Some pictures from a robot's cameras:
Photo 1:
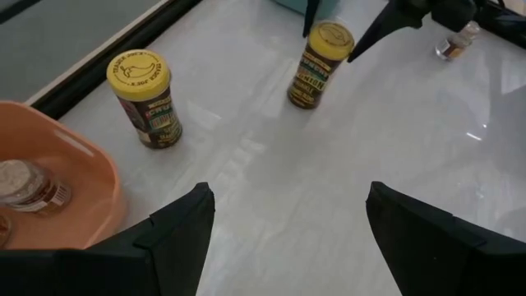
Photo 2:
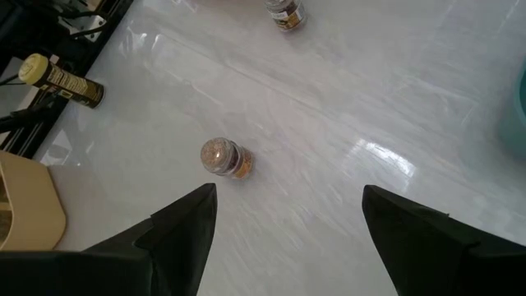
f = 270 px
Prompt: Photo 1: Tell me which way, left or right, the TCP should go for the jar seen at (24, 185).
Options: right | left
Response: left

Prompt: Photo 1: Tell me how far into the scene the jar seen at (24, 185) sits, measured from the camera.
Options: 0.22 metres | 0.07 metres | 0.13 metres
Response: 0.22 metres

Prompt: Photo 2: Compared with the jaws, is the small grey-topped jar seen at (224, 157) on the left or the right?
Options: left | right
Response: left

